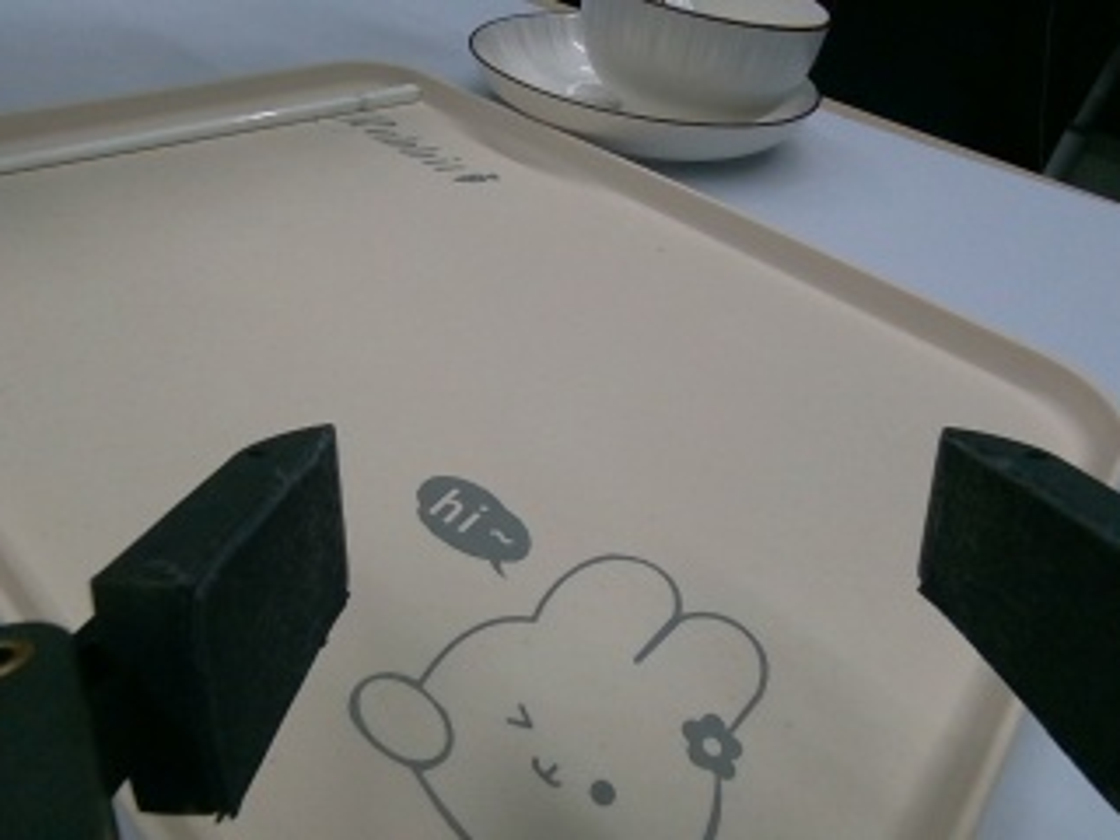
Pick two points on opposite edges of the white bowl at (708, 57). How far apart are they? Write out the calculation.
Actual span ≈ 9.9 cm
Edge pixels: (593, 59), (813, 59)
Span in pixels = 813 - 593 = 220 px
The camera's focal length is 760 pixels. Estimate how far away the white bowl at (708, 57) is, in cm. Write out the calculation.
Depth = focal length × actual span / span in pixels = 760 × 9.9 / 220 = 34.2 cm
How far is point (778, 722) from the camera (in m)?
0.152
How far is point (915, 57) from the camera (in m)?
1.564
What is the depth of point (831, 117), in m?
0.456
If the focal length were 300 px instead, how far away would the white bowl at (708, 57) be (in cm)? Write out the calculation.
Depth = focal length × actual span / span in pixels = 300 × 9.9 / 220 = 13.5 cm
